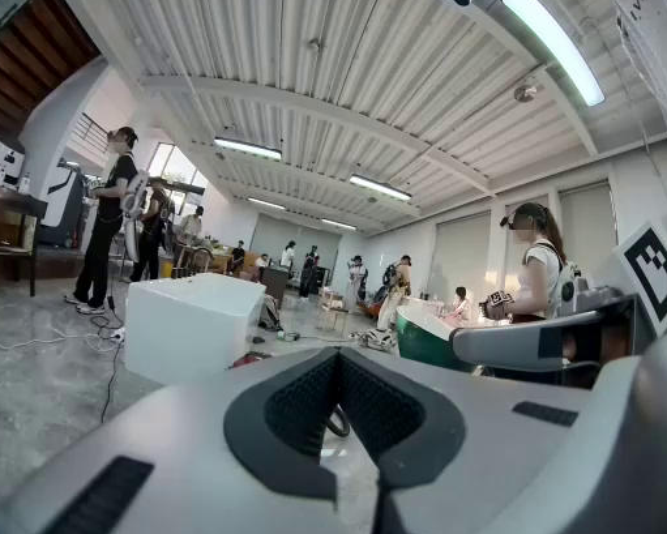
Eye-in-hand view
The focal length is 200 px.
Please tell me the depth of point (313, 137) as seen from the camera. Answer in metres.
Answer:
2.84
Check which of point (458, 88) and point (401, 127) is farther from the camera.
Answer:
point (401, 127)
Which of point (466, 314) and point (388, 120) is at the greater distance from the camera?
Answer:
point (466, 314)
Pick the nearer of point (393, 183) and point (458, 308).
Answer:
point (458, 308)
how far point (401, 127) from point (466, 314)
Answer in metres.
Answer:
3.09
